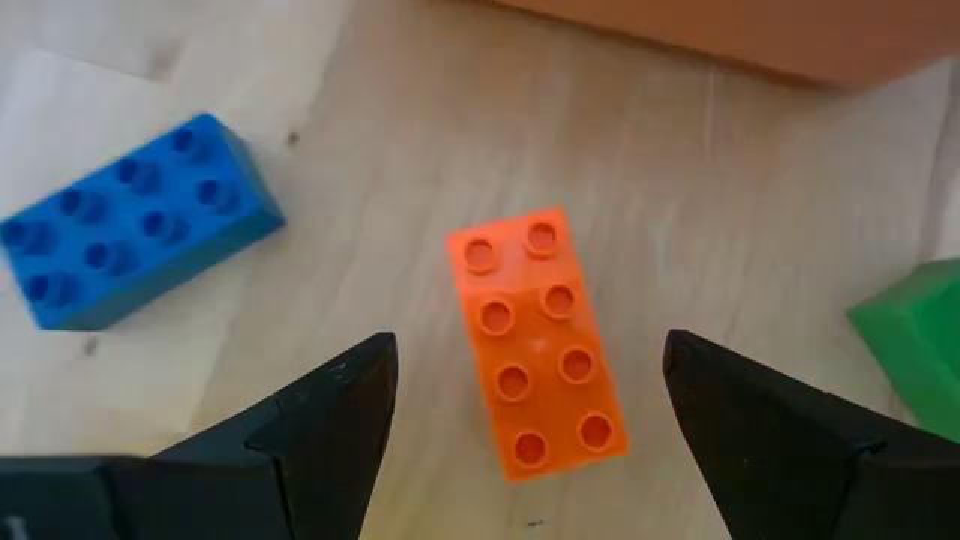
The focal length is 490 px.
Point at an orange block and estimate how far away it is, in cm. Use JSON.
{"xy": [536, 344], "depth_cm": 11.7}
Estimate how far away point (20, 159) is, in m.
0.147
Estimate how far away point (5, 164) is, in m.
0.147
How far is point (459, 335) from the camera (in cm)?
13.9
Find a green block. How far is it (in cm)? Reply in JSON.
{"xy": [912, 324], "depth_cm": 12.2}
